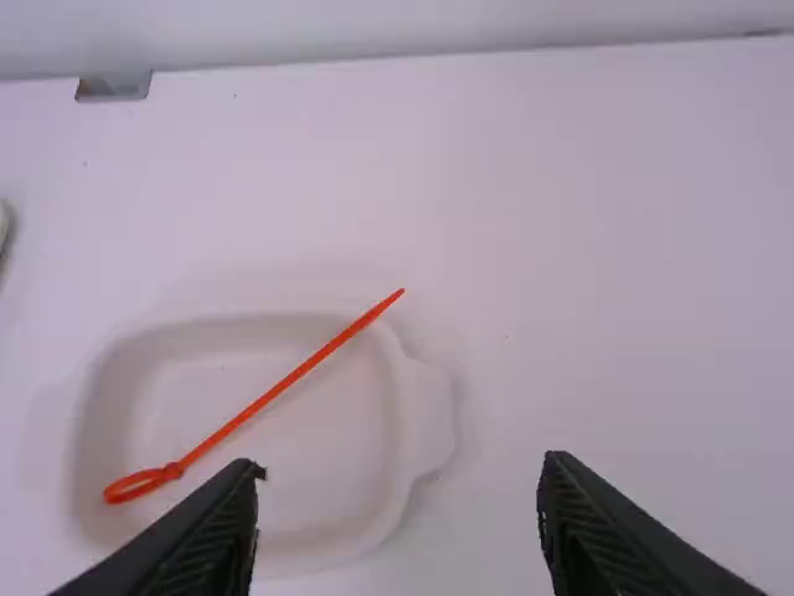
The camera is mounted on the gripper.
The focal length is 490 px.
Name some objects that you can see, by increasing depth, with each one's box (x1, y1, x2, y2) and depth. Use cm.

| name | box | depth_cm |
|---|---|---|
| red zip tie | [103, 288, 404, 504] | 28.7 |
| white plastic tray | [77, 310, 454, 576] | 29.5 |
| white object | [0, 38, 794, 596] | 34.7 |

